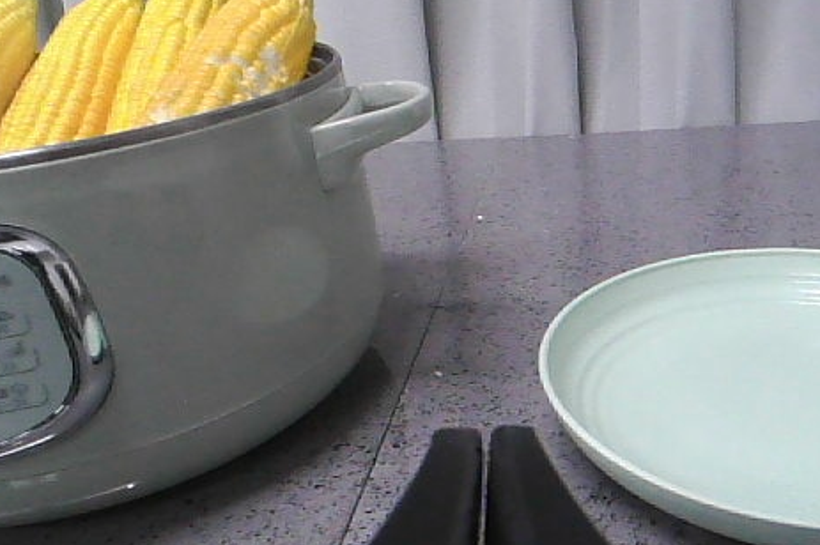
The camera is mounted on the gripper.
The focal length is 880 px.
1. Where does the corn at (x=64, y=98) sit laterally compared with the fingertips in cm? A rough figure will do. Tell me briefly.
Something like 18 centimeters left.
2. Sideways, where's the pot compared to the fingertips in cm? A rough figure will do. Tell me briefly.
About 10 centimeters left.
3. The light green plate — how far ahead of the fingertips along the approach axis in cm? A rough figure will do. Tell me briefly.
19 centimeters forward.
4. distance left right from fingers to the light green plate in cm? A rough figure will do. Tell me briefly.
12 centimeters right or so.
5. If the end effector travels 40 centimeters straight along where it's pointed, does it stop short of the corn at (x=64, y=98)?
no
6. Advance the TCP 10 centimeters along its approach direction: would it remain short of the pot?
yes
